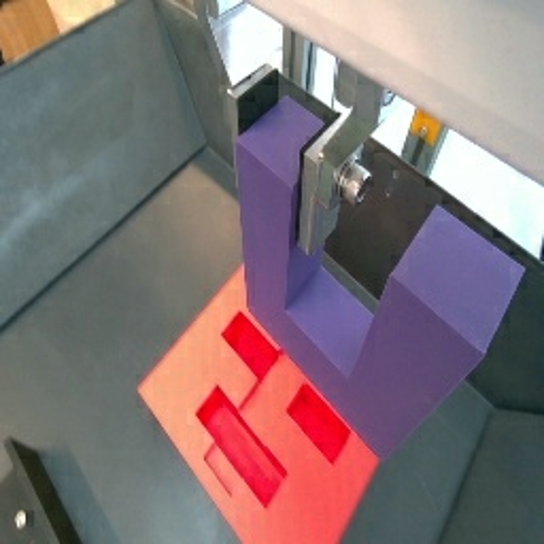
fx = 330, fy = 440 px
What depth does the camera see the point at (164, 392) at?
36.7 cm

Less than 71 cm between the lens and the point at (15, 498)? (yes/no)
yes

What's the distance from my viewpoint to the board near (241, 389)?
36.8 cm

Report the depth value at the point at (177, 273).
49.3 cm

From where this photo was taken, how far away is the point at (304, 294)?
18.3 cm

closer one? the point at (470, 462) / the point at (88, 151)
the point at (470, 462)

